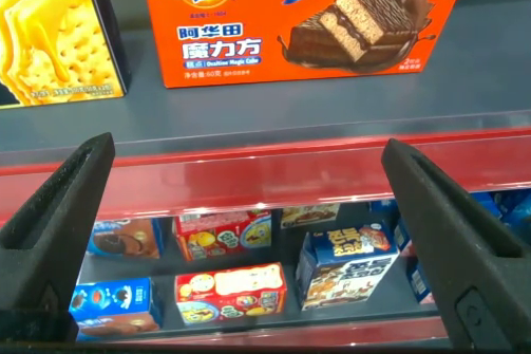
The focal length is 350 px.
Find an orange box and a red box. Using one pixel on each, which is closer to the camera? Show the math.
Orange box: at (249, 28), depth ≈ 19.9 cm
Red box: at (238, 292), depth ≈ 43.8 cm
Compare the depths: 19.9 < 43.8
Closer: orange box
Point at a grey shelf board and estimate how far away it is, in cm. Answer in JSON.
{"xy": [485, 88], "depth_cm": 21.8}
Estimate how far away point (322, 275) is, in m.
0.42
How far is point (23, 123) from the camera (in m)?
0.21
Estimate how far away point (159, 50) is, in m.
0.21
